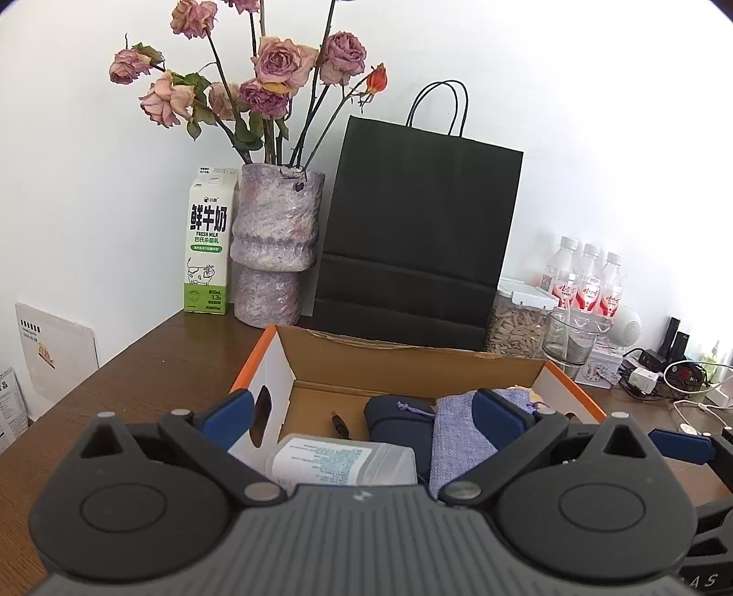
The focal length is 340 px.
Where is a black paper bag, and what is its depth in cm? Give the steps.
Pixel: (422, 239)
Endpoints: (326, 221), (504, 257)
Apparent span = √((504 - 326)² + (257 - 221)²) = 182 px
True span ≈ 25.4 cm
Depth = focal length × true span / apparent span = 340 × 25.4 / 182 = 47.5 cm
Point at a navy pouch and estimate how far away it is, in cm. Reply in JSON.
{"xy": [399, 429], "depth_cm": 26.4}
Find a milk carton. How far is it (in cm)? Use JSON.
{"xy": [209, 243], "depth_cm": 48.5}
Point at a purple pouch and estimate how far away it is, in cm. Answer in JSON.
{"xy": [458, 436], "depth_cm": 24.6}
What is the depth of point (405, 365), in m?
0.369
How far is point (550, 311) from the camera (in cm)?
47.5
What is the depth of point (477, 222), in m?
0.444
